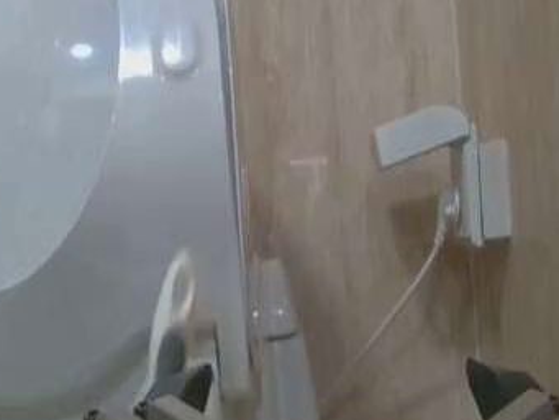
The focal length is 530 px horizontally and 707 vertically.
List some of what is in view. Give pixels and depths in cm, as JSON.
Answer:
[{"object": "small white wall box", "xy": [482, 184], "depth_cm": 62.4}, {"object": "raised lid", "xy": [215, 27], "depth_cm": 41.5}]

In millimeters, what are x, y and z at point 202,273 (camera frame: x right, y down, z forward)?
(-57, 36, 402)

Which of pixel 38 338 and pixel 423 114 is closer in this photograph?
pixel 38 338

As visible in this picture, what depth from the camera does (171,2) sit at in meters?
0.426

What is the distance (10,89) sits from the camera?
49.0 cm

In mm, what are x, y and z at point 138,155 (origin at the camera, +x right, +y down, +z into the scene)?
(-102, -30, 398)

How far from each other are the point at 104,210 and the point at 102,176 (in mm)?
19

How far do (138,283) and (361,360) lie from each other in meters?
0.416

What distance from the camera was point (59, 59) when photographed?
1.600 feet

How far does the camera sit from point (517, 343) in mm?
567

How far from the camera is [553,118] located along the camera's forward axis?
0.462 meters

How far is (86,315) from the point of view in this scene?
41.2cm

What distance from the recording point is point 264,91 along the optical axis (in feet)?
2.548

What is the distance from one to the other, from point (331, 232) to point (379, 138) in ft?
0.492

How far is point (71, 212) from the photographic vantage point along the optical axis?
1.507 ft

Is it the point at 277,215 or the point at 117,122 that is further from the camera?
the point at 277,215

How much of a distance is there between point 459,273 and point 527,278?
20.4 centimetres
